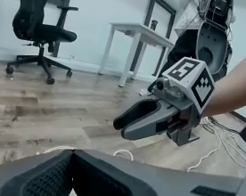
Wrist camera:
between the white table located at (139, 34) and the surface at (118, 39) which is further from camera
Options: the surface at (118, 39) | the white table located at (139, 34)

the surface at (118, 39)

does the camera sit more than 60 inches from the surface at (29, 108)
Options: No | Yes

No

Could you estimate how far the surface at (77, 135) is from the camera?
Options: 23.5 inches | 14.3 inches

23.5 inches

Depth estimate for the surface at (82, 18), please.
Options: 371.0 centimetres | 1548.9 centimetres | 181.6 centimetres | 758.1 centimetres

181.6 centimetres

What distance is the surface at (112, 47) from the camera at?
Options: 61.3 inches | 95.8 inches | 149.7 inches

95.8 inches

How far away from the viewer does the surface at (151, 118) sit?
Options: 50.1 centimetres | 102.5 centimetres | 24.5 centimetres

24.5 centimetres

